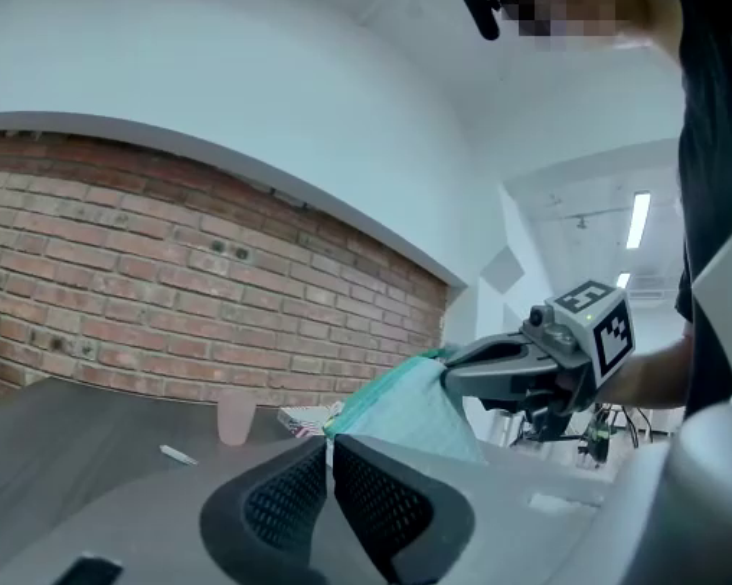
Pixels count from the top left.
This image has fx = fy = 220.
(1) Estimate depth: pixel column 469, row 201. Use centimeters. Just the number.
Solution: 123.8
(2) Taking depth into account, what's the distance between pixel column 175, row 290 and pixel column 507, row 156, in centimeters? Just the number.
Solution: 185.6
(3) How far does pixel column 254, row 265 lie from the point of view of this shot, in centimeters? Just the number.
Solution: 59.6
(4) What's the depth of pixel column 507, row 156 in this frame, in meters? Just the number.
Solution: 1.243
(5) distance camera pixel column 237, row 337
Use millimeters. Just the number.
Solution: 536
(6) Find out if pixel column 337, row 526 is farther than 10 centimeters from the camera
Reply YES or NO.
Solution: YES.
